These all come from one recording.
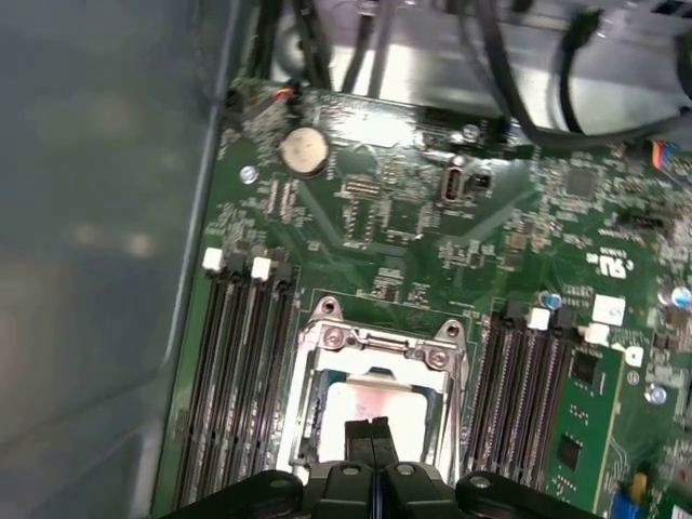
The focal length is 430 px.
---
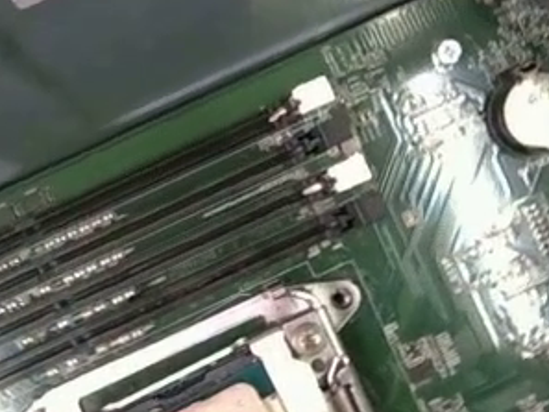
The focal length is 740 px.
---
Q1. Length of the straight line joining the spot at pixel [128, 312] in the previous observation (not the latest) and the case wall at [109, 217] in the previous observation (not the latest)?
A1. Best guess: 0.038 m.

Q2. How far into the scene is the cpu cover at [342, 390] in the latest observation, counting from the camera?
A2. I'd estimate 0.187 m.

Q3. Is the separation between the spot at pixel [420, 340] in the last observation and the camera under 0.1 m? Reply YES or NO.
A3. NO.

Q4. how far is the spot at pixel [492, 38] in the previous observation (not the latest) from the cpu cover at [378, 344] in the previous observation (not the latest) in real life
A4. roughly 0.123 m

